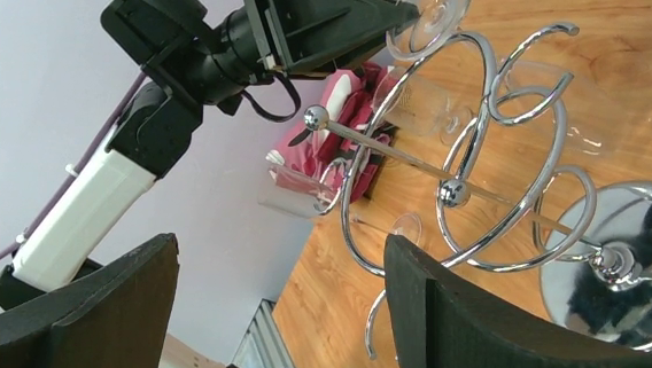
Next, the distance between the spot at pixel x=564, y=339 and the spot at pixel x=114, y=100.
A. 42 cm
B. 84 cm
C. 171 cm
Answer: B
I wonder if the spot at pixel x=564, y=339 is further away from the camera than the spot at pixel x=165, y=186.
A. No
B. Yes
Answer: A
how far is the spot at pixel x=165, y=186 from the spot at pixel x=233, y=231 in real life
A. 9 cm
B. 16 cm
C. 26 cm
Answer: B
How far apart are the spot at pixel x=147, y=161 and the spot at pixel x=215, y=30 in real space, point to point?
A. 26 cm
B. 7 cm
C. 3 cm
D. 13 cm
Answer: D
